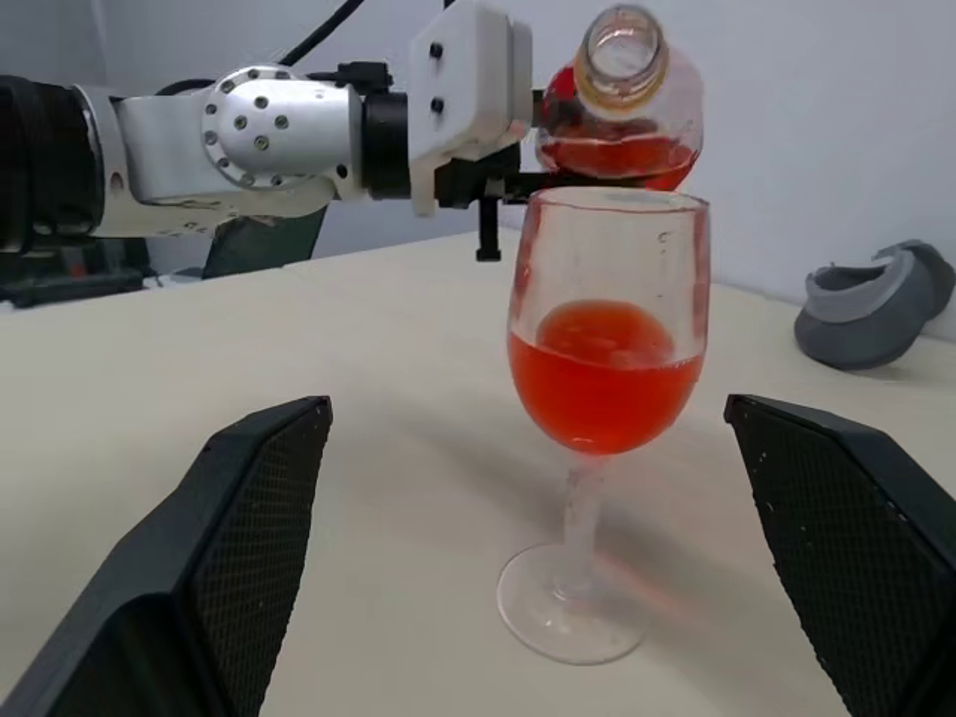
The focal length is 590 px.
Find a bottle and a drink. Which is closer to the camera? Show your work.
Bottle: at (622, 111), depth ≈ 21.9 cm
Drink: at (602, 384), depth ≈ 18.5 cm
Comparison: 18.5 < 21.9
Closer to the camera: drink
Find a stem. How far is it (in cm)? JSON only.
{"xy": [586, 478], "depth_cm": 22.6}
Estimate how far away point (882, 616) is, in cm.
6.6
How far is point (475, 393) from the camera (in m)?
0.436
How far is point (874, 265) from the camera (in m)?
0.525
